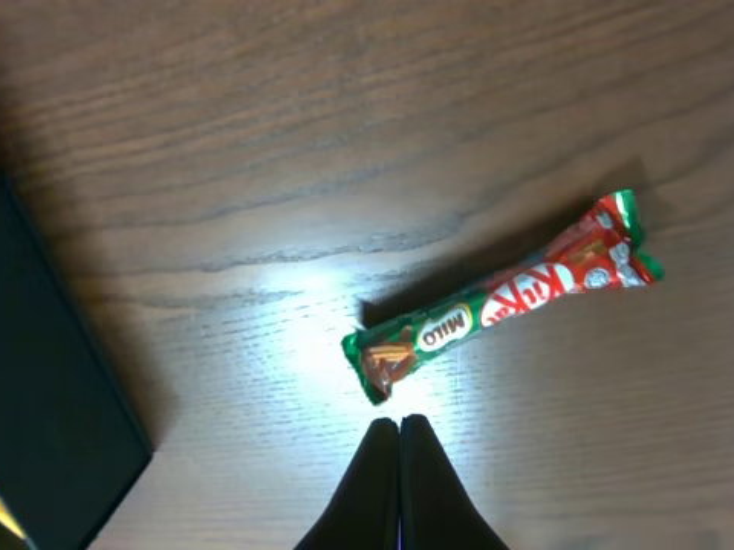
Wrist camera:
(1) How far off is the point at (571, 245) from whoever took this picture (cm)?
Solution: Somewhere near 18.8 cm.
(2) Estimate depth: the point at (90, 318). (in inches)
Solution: Looks like 10.7 in.
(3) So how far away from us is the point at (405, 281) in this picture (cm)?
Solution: Approximately 23.2 cm.
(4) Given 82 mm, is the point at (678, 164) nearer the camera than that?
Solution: no
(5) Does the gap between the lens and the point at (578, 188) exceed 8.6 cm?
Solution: yes
